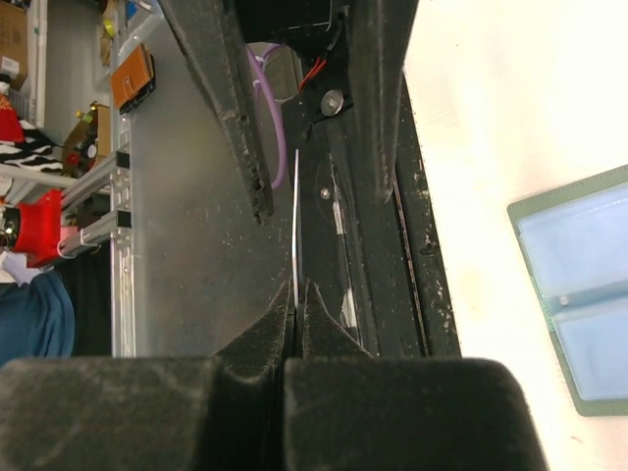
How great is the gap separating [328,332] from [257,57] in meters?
0.508

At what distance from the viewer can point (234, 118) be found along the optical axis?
0.368 feet

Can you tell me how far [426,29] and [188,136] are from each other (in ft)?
1.285

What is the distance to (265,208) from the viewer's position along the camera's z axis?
0.127 meters

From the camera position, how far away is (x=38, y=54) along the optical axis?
1842 mm

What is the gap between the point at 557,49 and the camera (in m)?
0.298

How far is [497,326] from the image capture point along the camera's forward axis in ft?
1.004

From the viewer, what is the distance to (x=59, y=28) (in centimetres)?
207.3

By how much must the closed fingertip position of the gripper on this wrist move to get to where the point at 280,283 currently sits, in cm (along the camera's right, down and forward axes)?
(-3.7, 3.4, 30.5)

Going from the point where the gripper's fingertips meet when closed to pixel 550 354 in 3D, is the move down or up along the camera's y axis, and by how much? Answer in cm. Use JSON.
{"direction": "down", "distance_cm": 6.7}

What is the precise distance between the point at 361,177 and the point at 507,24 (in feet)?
0.600

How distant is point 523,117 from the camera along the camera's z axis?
1.014ft

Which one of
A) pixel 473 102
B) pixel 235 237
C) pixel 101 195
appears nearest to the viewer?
pixel 473 102

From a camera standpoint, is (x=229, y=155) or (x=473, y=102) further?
(x=229, y=155)

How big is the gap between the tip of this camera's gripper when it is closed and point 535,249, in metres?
0.218

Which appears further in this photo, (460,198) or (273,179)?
(273,179)

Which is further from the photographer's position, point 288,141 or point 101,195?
point 101,195

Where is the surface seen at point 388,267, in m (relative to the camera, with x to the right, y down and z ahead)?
(0.069, 0.029, 0.373)

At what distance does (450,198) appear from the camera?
340 millimetres

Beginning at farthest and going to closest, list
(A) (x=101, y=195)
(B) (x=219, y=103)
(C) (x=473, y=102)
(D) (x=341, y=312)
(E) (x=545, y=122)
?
(A) (x=101, y=195), (D) (x=341, y=312), (C) (x=473, y=102), (E) (x=545, y=122), (B) (x=219, y=103)

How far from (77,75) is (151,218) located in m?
2.017

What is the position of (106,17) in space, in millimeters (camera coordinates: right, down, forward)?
(-1267, -1329, 2293)

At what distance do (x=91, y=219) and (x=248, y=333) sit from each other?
82.7 cm

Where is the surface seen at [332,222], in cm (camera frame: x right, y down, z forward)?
(1.7, -1.7, 41.7)

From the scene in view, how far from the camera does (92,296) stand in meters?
0.837

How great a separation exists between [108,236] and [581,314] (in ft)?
2.415

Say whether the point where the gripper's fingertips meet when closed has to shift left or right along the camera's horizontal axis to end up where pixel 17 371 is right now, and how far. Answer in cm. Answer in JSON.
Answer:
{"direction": "left", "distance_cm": 2.0}
